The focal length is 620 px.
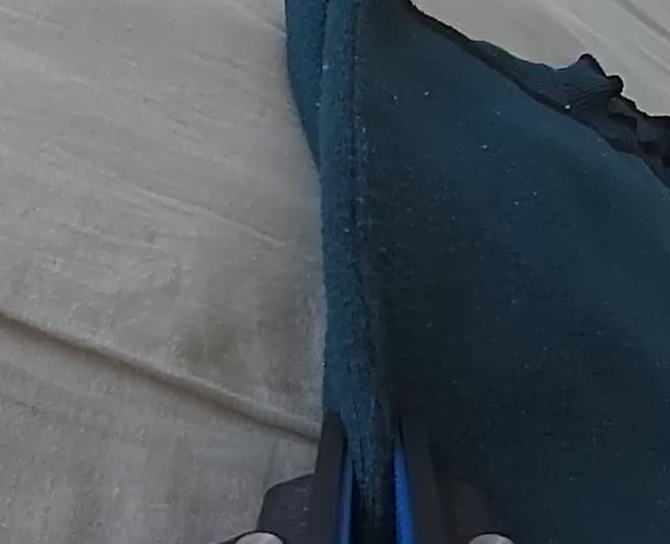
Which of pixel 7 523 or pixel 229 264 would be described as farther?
pixel 229 264

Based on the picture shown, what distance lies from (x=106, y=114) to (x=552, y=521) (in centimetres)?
16.5

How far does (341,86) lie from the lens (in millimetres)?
178

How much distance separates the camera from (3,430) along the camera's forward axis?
4.07 inches

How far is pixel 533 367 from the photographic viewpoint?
175mm

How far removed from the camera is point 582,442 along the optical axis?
0.558 ft

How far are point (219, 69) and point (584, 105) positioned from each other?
0.211m

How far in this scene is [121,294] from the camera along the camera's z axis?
0.131m

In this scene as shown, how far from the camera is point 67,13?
165 millimetres

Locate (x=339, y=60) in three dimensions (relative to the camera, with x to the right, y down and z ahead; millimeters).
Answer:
(1, -67, 186)

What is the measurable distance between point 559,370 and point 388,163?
83 millimetres

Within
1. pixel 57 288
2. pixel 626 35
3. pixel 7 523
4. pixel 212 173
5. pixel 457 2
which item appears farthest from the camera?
pixel 626 35

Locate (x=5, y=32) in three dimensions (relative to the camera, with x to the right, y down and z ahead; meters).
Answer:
(-0.096, -0.069, 0.149)

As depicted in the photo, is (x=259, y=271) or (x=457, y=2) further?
(x=457, y=2)

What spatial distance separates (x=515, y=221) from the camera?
203 millimetres

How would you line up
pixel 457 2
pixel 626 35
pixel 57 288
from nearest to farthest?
pixel 57 288 → pixel 457 2 → pixel 626 35

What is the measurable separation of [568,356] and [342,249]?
88mm

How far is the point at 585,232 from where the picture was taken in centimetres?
22.2

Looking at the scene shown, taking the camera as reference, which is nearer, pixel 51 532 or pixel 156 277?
pixel 51 532

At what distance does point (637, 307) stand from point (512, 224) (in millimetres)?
66

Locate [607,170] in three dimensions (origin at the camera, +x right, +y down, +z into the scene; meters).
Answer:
(0.126, -0.047, 0.260)

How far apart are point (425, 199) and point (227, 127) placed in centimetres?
6.3

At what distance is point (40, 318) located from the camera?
118 millimetres
